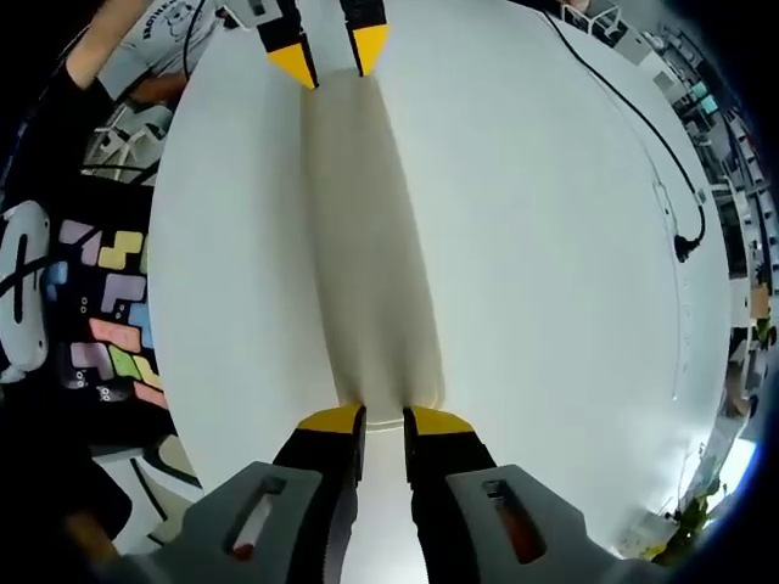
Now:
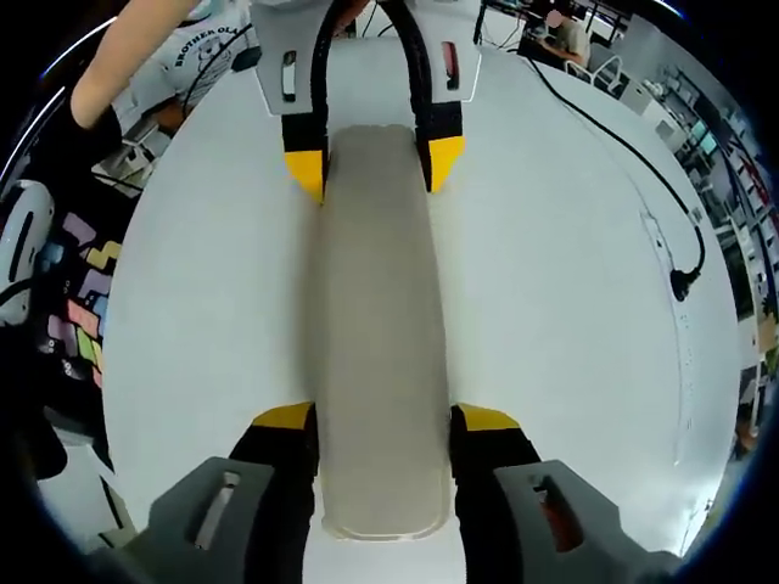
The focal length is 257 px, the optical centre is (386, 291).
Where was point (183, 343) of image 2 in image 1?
[282, 334]
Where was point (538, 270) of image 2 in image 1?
[587, 235]
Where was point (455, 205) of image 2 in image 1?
[526, 176]
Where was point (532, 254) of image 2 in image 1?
[582, 222]
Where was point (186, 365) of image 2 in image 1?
[293, 356]
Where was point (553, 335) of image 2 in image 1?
[597, 287]
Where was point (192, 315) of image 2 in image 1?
[288, 302]
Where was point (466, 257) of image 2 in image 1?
[540, 225]
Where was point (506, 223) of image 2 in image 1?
[563, 194]
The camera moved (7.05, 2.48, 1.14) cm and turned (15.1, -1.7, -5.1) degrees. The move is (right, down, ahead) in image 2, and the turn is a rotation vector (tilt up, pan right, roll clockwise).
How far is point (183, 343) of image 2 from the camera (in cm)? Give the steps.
In image 1: (282, 334)
Lens distortion: too large to triangulate
Depth by eye ≈ 12.9 cm
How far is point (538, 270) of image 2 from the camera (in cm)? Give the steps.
In image 1: (587, 235)
Lens distortion: too large to triangulate
Depth by eye ≈ 14.7 cm
